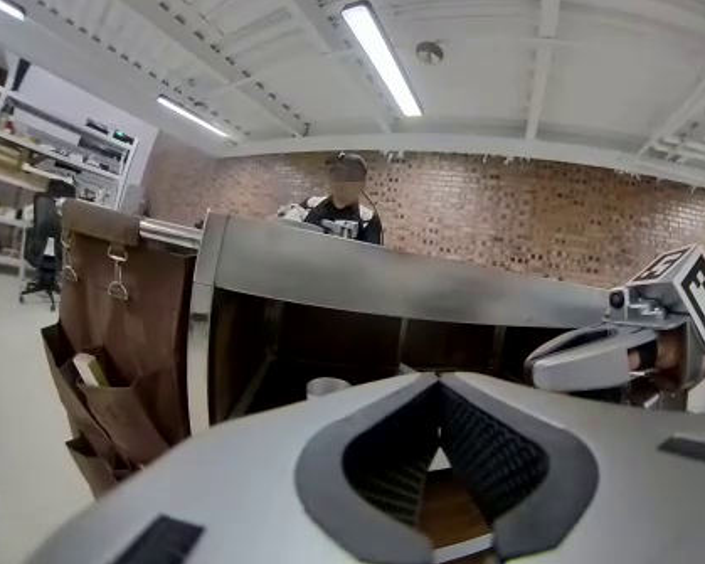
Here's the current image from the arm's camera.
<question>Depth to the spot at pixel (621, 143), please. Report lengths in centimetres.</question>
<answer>Depth: 131.7 cm.</answer>
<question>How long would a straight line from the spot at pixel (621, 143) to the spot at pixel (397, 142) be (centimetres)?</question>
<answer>roughly 232.6 cm</answer>
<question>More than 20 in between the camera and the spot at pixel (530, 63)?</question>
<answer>yes</answer>
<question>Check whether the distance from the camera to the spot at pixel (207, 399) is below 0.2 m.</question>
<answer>no</answer>
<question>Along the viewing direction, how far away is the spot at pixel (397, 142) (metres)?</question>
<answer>The depth is 2.394 m.</answer>
